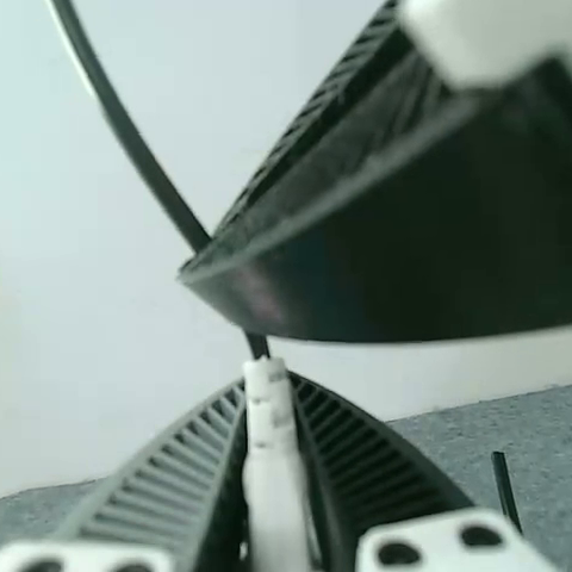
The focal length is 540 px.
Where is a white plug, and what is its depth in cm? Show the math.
Pixel: (269, 458)
Endpoints: (243, 468), (303, 462)
Span in the image = √((303 - 243)² + (468 - 462)²) = 60 px
Real span ≈ 1.1 cm
Depth = focal length × real span / span in the image = 540 × 1.1 / 60 = 9.9 cm
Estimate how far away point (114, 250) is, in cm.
51.7
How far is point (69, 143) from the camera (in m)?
0.49
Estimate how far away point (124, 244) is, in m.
0.52
